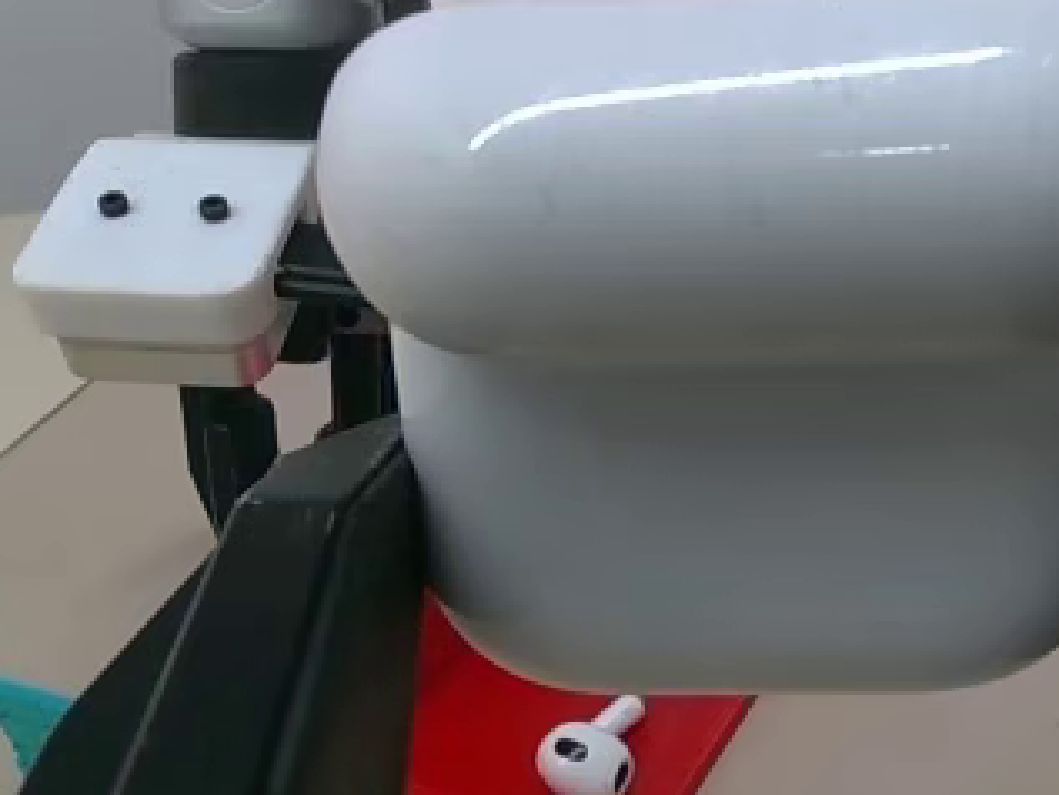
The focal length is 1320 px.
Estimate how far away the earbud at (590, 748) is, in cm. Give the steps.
Actual size ≈ 1.7 cm
Edges: (542, 740), (631, 755)
Apparent size = √((631 - 542)² + (755 - 740)²) = 90 px
Depth = focal length · actual size / apparent size = 1320 · 1.7 / 90 = 24.9 cm
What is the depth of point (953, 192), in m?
0.070
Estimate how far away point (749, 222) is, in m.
0.072
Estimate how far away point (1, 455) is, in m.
0.471
